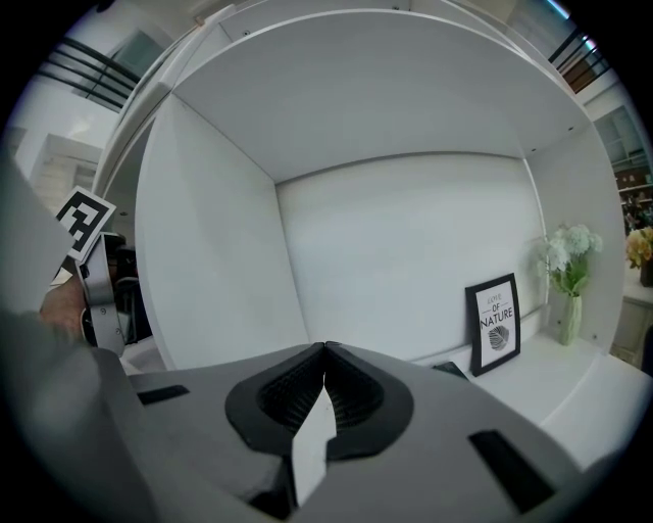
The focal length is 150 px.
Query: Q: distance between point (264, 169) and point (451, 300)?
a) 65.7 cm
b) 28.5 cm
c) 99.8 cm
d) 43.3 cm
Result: d
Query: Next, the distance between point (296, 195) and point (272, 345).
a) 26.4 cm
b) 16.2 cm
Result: a
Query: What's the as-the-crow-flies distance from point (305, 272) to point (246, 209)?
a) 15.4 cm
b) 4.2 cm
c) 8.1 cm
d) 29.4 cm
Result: a
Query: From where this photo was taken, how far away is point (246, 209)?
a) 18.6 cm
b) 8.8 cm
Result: a
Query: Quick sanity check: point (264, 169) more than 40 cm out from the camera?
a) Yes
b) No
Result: b
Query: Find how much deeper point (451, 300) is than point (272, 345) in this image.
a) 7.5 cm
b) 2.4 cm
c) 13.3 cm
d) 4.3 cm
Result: a
